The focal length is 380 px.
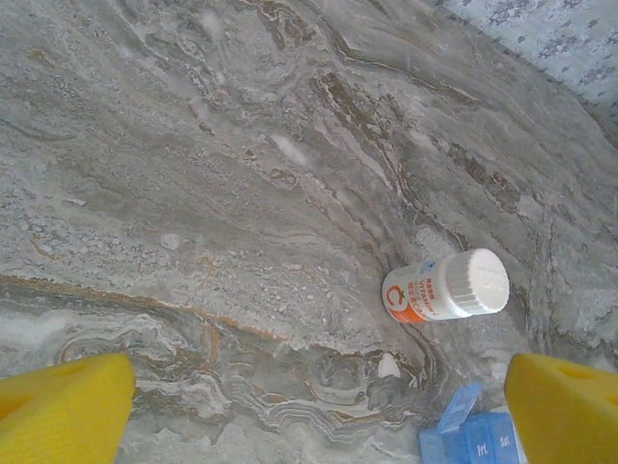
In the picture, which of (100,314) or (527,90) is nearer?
(100,314)

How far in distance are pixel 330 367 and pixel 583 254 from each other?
41.6 cm

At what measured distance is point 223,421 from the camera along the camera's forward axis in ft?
0.703

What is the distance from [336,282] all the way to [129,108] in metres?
0.180

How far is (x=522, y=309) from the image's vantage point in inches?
15.32

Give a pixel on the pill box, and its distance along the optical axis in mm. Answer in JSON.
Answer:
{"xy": [473, 436], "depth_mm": 278}

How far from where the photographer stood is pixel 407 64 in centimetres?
39.9

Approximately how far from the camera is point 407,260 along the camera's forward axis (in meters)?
0.322

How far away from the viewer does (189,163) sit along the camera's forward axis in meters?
0.245

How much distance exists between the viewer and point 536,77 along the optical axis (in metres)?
0.559

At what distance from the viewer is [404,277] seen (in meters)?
0.280

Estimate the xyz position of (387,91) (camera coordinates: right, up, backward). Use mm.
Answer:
(72, 138, -369)

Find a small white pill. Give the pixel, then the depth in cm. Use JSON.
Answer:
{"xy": [388, 365], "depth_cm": 28.4}

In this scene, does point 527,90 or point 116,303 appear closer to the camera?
point 116,303

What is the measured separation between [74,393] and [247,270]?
174 millimetres

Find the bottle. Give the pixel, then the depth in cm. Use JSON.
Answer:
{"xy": [444, 287], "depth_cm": 24.5}

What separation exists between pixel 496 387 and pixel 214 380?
25.8 centimetres

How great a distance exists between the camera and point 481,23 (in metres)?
0.507

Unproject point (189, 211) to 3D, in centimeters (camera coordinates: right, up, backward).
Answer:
(-7.8, 1.3, -23.7)

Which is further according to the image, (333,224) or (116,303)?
(333,224)
